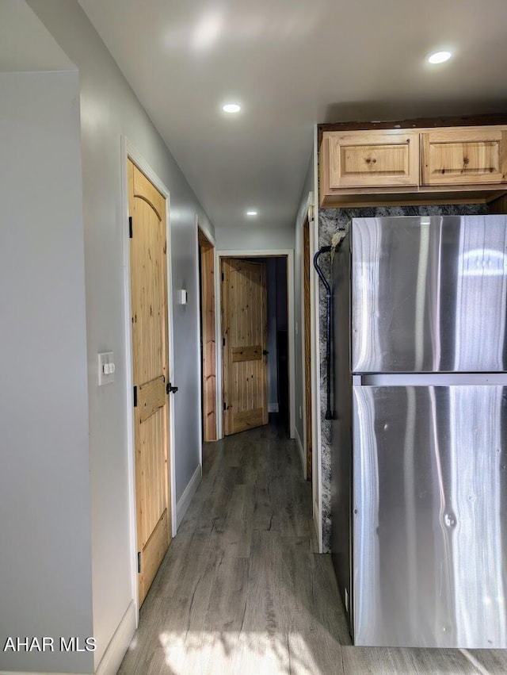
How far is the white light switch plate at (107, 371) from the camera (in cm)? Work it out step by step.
Edge pixels: (106, 352), (106, 384)
Actual span ≈ 12.4 cm
Span in the image = 384 - 352 = 32 px
Focal length ≈ 430 px
Distance = focal length * actual span / span in the image = 430 * 12.4 / 32 = 166.6 cm
